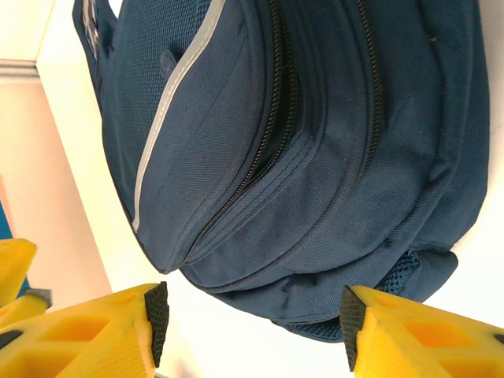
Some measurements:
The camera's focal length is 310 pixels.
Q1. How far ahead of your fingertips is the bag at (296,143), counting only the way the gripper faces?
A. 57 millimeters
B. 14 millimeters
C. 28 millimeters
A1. A

